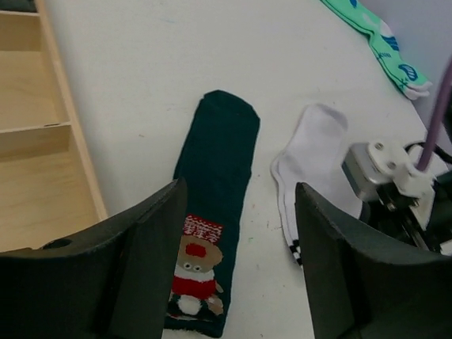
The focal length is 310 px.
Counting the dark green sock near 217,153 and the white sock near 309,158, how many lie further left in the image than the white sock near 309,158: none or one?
one
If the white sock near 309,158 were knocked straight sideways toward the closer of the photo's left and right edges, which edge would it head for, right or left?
right
